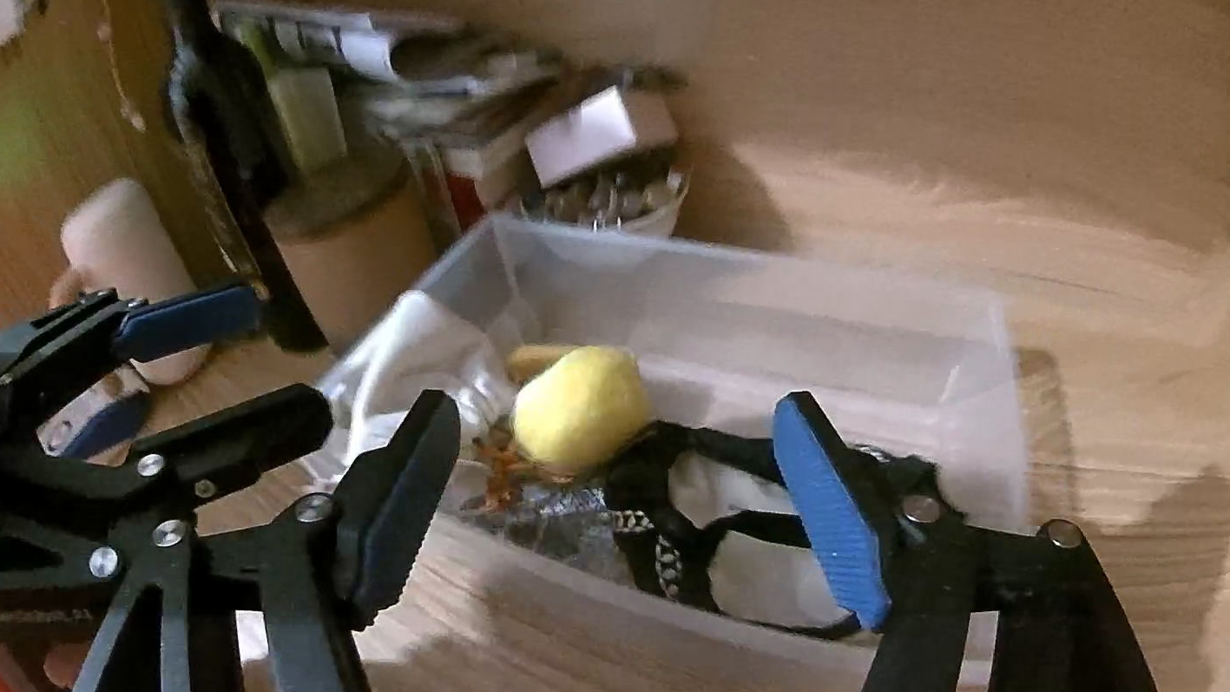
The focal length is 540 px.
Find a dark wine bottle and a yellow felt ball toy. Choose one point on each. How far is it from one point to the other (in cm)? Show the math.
Dark wine bottle: at (220, 109), depth ≈ 23.3 cm
Yellow felt ball toy: at (587, 404), depth ≈ 18.5 cm
Difference in the image plane ≈ 25.2 cm
Depth difference = 23.3 - 18.5 = 4.8 cm
Straight-line distance = sqrt(difference in the image plane^2 + depth difference^2) = sqrt(25.2^2 + 4.8^2) = 25.7 cm
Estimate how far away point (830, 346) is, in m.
0.236
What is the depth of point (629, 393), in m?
0.189
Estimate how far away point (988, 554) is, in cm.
6.0
